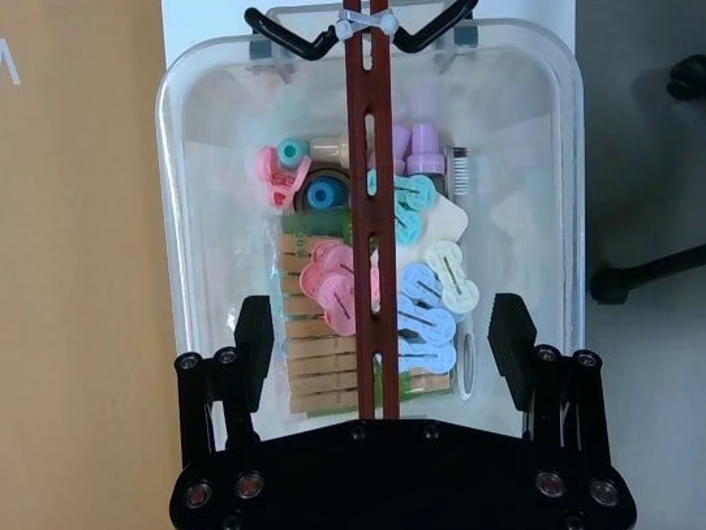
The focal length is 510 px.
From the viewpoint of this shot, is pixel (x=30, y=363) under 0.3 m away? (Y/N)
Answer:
N
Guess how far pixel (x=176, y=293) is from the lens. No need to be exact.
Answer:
0.25 m
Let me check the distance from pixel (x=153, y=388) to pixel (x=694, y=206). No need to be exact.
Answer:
0.97 m
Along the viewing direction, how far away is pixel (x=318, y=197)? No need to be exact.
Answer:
0.35 m
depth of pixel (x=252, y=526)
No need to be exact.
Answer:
0.10 m
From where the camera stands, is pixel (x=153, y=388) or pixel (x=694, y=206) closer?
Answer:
Pixel (x=153, y=388)
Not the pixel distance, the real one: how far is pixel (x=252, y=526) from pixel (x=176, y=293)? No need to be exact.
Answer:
0.17 m
